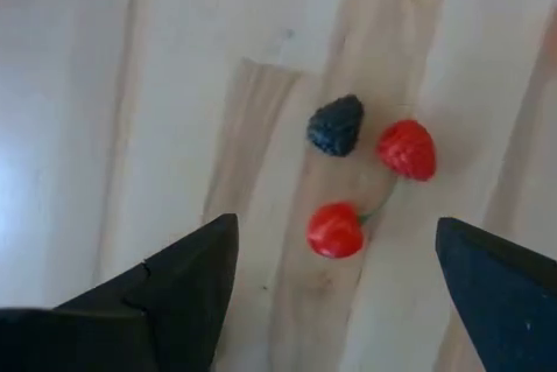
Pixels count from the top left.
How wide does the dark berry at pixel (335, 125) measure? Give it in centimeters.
2.2cm
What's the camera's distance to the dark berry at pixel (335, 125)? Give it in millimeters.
161mm
